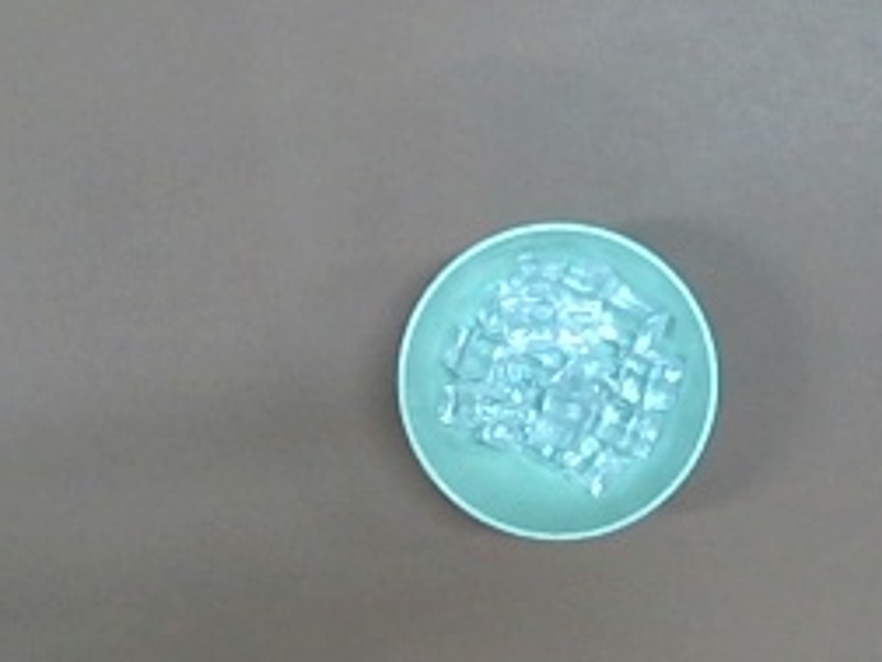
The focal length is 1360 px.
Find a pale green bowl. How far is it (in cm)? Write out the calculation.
Pixel: (495, 485)
Edge pixels: (400, 381), (715, 381)
Apparent size = 715 - 400 = 315 px
Physical size ≈ 13.4 cm
Depth = focal length × physical size / apparent size = 1360 × 13.4 / 315 = 57.9 cm
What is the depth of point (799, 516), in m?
0.624
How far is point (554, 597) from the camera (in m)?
0.631
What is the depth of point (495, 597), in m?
0.631
